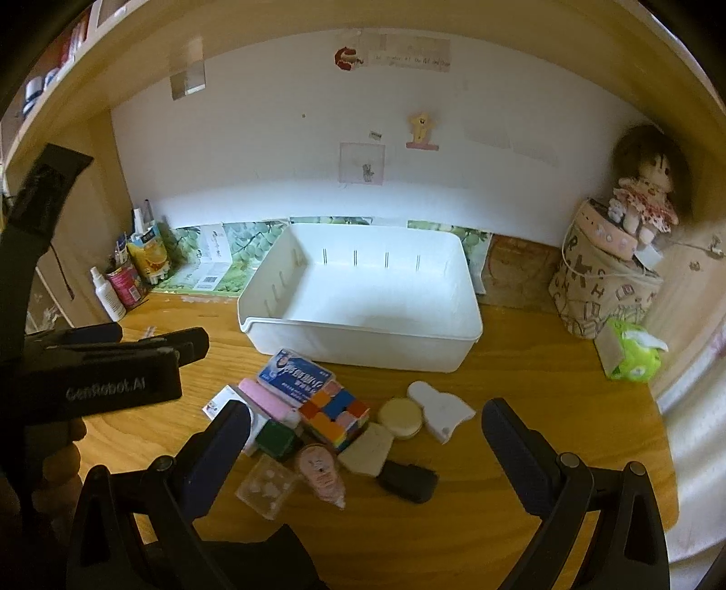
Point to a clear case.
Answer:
(268, 486)

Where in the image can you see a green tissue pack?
(633,354)

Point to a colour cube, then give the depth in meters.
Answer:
(336, 413), 0.273 meters

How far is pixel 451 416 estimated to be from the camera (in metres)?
0.305

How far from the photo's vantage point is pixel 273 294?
0.448 metres

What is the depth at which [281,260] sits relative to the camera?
1.531ft

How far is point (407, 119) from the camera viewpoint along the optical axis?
0.337 metres

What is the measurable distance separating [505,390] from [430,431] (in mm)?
130

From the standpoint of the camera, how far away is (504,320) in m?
0.443

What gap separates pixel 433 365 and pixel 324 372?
138 millimetres

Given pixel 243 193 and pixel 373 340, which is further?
pixel 243 193

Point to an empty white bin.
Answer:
(363,350)

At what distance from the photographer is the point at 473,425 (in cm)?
31.5

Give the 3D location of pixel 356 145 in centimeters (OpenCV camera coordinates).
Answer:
(-1.7, -27.3, 37.6)

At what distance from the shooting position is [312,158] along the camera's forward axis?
15.58 inches

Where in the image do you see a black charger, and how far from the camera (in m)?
(409,481), 0.252 m

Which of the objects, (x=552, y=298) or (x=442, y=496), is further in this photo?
(x=552, y=298)

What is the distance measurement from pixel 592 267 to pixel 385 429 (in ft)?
1.343

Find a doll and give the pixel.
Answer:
(649, 198)

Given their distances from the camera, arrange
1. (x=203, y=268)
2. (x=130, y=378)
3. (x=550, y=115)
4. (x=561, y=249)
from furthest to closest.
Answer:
1. (x=203, y=268)
2. (x=561, y=249)
3. (x=550, y=115)
4. (x=130, y=378)

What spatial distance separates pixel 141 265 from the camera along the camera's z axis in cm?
46.4

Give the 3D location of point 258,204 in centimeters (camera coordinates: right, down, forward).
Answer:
(-20.0, -21.4, 46.0)

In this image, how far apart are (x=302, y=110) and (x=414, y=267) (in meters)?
0.344
